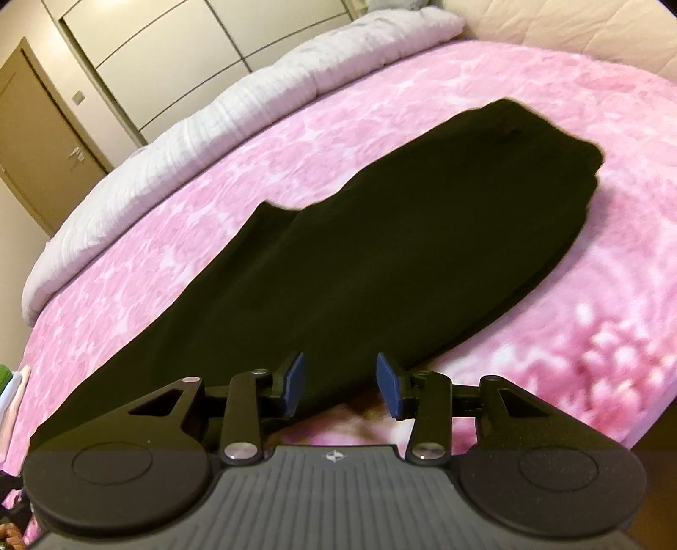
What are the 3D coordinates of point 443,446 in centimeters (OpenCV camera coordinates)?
(2.2, 3.4, 5.9)

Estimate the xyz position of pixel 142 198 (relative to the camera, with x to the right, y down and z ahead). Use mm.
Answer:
(-621, -281, 822)

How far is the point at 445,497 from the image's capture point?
44 mm

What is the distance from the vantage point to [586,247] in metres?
0.191

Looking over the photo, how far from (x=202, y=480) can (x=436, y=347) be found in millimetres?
173

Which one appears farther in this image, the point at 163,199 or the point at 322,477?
the point at 163,199

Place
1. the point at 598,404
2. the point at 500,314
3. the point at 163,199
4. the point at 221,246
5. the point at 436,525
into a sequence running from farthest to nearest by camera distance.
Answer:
the point at 163,199
the point at 221,246
the point at 500,314
the point at 598,404
the point at 436,525

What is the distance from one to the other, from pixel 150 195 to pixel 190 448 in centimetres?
100.8

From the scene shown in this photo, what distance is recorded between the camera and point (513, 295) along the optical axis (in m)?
0.195

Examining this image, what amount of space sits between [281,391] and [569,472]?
0.081 metres

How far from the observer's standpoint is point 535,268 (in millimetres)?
196

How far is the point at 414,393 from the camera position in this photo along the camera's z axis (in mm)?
91

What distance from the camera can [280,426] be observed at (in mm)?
200

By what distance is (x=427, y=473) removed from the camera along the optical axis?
2.00 inches

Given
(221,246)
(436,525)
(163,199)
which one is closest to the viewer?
(436,525)

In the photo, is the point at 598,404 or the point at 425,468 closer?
the point at 425,468

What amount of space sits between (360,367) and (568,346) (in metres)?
0.136

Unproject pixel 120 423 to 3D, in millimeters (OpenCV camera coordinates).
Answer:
(-52, 32, 56)

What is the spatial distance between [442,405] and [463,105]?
58.9 cm

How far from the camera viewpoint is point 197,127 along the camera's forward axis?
0.818 metres

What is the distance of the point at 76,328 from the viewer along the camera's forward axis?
24.34 inches

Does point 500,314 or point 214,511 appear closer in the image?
point 214,511
